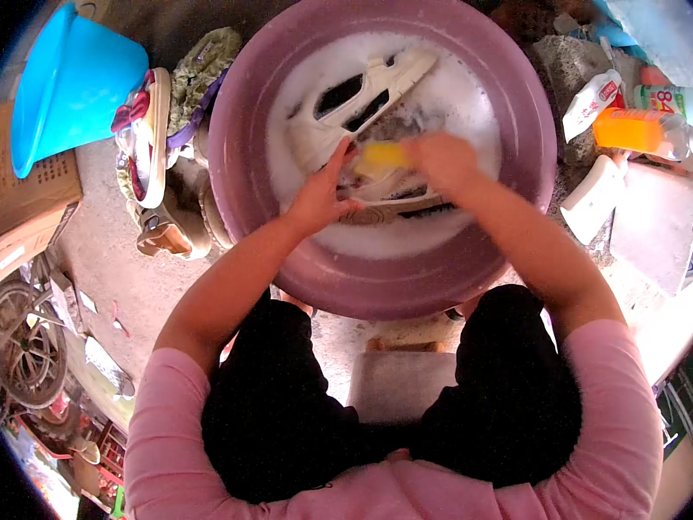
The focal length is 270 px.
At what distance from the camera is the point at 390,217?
1.304 feet

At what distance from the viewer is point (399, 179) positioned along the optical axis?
0.364 meters

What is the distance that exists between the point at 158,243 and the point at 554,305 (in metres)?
0.680

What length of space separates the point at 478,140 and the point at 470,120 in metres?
0.034

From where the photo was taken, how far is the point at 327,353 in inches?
25.52

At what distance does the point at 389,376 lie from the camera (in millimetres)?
470

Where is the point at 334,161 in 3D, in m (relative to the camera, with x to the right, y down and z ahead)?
(-0.016, -0.128, 0.331)

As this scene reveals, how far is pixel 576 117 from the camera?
20.1cm

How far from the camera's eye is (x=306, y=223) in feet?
1.064

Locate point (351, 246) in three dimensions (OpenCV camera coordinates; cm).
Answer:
(0.8, -2.2, 42.8)

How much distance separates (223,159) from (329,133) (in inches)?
5.97

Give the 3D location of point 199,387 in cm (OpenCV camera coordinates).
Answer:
(-12.8, 10.9, 18.4)

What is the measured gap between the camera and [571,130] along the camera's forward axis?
214mm

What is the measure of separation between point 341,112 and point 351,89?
0.120ft

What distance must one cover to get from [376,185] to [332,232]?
112mm

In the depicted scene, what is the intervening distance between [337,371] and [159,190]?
59.6 centimetres

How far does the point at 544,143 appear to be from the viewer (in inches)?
10.17

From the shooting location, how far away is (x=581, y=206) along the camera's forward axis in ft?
0.777

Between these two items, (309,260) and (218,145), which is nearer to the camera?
(218,145)
